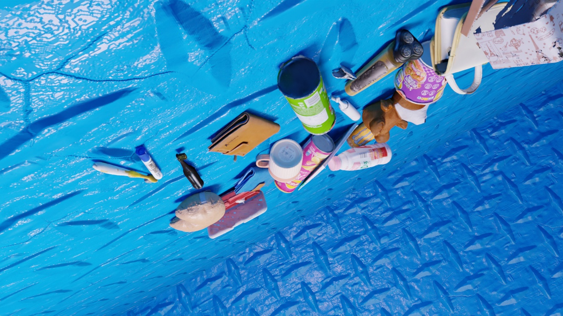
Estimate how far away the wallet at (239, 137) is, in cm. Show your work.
Edges: (208, 151), (279, 126)
Real size across the view ~ 14.6 cm
Size in the image = sqrt((279 - 208)**2 + (151 - 126)**2) = 75 px
Focal length ~ 400 px
Depth = focal length * real size / size in the image = 400 * 14.6 / 75 = 77.9 cm
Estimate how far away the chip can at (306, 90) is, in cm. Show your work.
Edges: (286, 61), (331, 129)
Real size across the view ~ 14.5 cm
Size in the image = sqrt((331 - 286)**2 + (129 - 61)**2) = 82 px
Depth = focal length * real size / size in the image = 400 * 14.5 / 82 = 70.7 cm
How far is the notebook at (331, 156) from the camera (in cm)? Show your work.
Edges: (358, 124), (300, 189)
Real size across the view ~ 24.8 cm
Size in the image = sqrt((358 - 300)**2 + (189 - 124)**2) = 87 px
Depth = focal length * real size / size in the image = 400 * 24.8 / 87 = 114.0 cm
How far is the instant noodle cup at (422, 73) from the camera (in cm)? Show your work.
Edges: (430, 41), (394, 83)
Real size across the view ~ 11.6 cm
Size in the image = sqrt((430 - 394)**2 + (83 - 41)**2) = 55 px
Depth = focal length * real size / size in the image = 400 * 11.6 / 55 = 84.4 cm
